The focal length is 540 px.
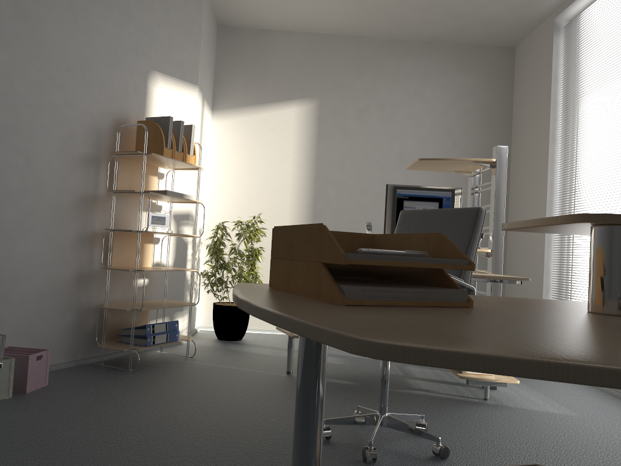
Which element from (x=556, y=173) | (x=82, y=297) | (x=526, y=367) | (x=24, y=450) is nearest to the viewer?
(x=526, y=367)

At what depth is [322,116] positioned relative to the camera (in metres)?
5.33

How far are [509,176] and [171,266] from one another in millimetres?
3382

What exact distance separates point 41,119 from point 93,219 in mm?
703

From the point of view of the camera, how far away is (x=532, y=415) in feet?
9.48

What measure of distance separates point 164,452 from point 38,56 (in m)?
2.37

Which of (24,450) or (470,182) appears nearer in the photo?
(24,450)

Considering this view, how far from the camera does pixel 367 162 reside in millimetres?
5331

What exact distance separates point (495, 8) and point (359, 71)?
1.37 m

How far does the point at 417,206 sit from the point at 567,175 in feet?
5.51

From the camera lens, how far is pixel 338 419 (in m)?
2.34

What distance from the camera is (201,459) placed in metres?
2.04

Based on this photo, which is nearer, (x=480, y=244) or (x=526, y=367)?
(x=526, y=367)

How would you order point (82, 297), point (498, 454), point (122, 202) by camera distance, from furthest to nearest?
1. point (122, 202)
2. point (82, 297)
3. point (498, 454)

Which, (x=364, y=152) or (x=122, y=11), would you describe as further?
(x=364, y=152)

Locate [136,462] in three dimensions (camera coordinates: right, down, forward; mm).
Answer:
(-635, 839, 1966)

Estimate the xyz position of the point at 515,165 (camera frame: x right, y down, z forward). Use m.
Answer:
(2.01, -0.66, 5.26)

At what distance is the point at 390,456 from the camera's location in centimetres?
217

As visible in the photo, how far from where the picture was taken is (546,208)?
15.0ft

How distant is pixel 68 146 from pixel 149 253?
966 mm

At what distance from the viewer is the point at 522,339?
0.51 m

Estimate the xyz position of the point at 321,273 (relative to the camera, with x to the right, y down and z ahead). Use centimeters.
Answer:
(2, 6, 80)

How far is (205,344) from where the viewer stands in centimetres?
441
